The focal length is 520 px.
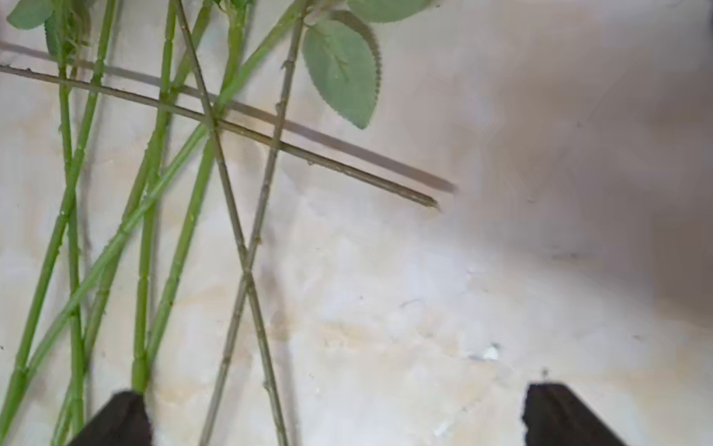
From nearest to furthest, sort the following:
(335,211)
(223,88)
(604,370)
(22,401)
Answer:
(604,370) < (335,211) < (223,88) < (22,401)

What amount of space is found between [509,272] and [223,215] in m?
0.14

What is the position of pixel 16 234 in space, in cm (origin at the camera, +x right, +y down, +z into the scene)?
(-20.9, 0.5, 31.6)

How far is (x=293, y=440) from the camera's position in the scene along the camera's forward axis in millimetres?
240

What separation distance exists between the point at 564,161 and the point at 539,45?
4.7 cm

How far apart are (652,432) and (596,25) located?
14.0 cm

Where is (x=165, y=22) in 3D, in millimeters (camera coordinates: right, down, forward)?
(-114, -112, 293)

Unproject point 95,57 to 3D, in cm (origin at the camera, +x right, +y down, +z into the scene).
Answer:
(-16.5, -9.8, 31.1)

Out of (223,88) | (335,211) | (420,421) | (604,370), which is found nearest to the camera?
(604,370)

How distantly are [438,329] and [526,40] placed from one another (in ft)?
0.39

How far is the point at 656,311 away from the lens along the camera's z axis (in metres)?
0.20

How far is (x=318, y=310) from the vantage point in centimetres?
24.1

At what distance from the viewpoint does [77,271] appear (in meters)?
0.29

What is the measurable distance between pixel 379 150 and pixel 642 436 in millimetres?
137

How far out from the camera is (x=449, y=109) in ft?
0.74

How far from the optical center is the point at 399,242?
0.23m

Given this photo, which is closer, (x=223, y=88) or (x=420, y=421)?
(x=420, y=421)

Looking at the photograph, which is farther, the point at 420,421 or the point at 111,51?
the point at 111,51

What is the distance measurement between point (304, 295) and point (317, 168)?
0.179ft

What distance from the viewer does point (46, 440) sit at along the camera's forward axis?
0.29 m

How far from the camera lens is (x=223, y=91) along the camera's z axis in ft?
0.87

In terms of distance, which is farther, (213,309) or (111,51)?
(111,51)

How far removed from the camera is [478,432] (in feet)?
0.70
